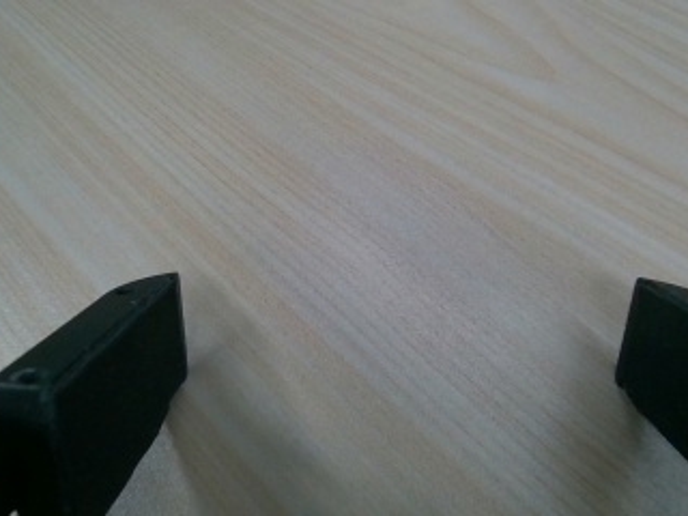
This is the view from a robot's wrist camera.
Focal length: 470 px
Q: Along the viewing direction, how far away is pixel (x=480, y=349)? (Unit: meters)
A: 0.102 m
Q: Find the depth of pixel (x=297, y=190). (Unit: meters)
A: 0.122 m
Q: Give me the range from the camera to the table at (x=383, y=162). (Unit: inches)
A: 4.9 in
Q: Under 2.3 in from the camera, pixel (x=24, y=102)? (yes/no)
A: no
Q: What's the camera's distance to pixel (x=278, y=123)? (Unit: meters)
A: 0.132 m
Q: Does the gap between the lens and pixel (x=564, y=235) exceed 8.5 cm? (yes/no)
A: yes
